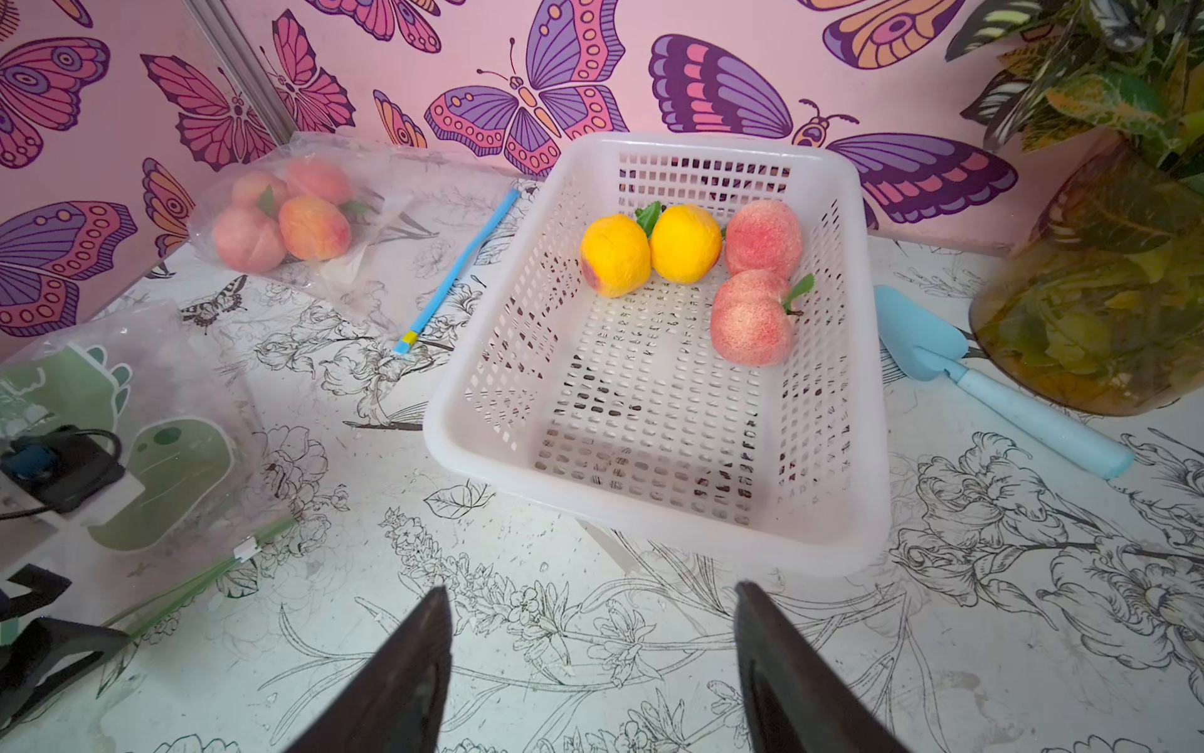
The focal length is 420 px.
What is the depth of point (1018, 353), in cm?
36.1
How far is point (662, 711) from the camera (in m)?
0.260
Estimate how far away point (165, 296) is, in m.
0.512
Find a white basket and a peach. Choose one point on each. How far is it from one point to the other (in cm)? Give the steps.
White basket: at (591, 406), depth: about 37.5 cm
Peach: at (762, 228), depth: about 37.4 cm
Gap across the image: about 21.0 cm
Depth gap = 37.5 - 37.4 = 0.1 cm
Straight-line distance = sqrt(gap across the image^2 + depth gap^2) = sqrt(21.0^2 + 0.1^2) = 21.0 cm
